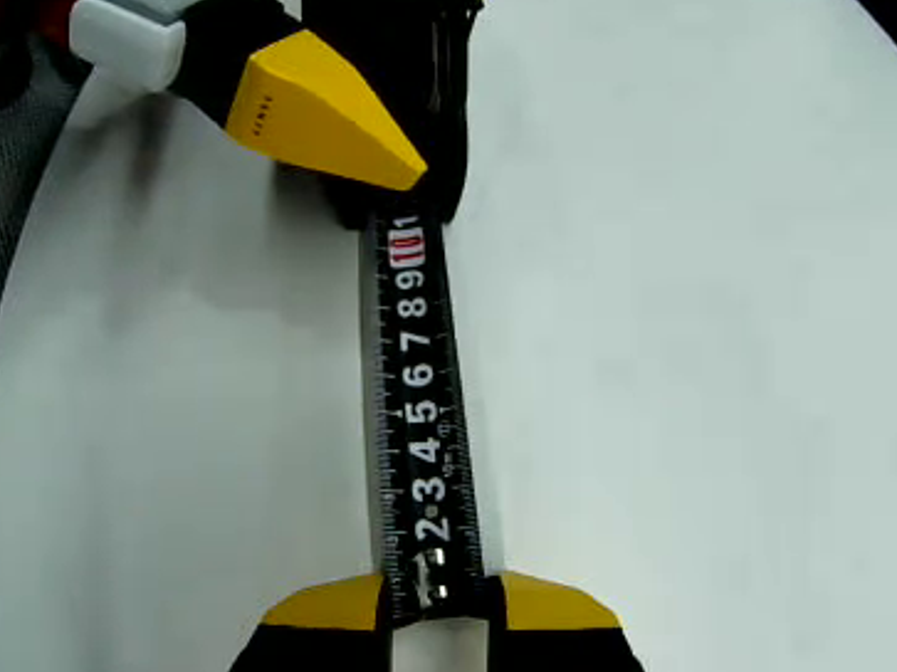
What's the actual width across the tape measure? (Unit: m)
About 0.021 m.
